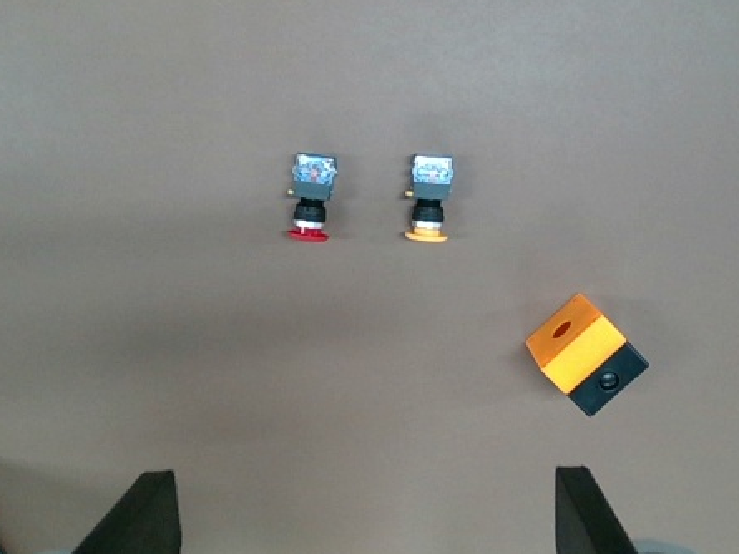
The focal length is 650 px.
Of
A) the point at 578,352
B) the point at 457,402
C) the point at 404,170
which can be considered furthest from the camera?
the point at 457,402

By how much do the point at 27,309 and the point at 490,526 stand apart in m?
0.511

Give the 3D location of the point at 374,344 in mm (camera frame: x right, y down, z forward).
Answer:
(6, 65, 630)

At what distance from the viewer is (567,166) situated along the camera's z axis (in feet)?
1.900

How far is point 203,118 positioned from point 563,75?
1.073ft

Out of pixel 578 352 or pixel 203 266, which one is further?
pixel 203 266

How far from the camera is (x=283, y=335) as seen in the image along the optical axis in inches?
24.89

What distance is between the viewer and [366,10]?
1.814 ft

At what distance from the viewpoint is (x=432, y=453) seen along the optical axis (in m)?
0.657

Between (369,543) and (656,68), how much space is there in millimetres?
549

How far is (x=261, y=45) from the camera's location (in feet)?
1.853

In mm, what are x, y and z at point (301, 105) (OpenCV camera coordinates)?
(-61, -155, 576)

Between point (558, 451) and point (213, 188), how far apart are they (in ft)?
1.407

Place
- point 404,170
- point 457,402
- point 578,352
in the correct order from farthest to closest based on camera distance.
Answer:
point 457,402, point 404,170, point 578,352

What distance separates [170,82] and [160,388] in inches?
11.62

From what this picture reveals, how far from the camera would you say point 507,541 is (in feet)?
2.231

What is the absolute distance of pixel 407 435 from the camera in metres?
0.654

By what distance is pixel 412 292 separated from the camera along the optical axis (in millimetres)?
616

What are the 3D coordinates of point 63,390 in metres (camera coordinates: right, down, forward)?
(-0.300, 0.111, 0.655)

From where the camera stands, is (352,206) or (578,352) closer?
(578,352)

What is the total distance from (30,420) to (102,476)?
90mm

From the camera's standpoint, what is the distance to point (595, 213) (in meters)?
0.589

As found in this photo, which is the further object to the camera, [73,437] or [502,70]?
[73,437]
